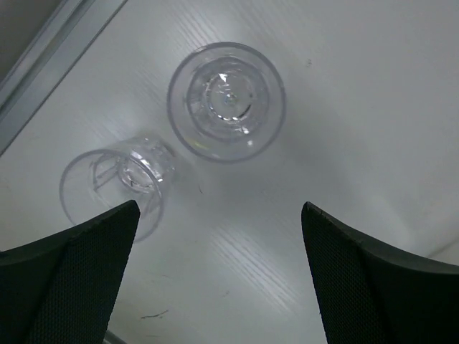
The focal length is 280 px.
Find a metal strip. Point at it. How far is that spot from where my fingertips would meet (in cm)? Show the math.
Where the fingertips would meet: at (218, 206), depth ~ 14.9 cm
Metal strip: at (91, 16), depth ~ 26.5 cm
Forward = object depth - fingertip depth = 26.5 - 14.9 = 11.6 cm
Right of the fingertips ~ -12.5 cm
Down from the fingertips ~ -16.7 cm
Straight-line distance = sqrt(forward**2 + right**2 + down**2) = sqrt(11.6**2 + (-12.5)**2 + (-16.7)**2) = 23.9 cm
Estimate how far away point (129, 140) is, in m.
0.298
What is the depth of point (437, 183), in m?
0.303
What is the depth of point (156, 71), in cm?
27.5
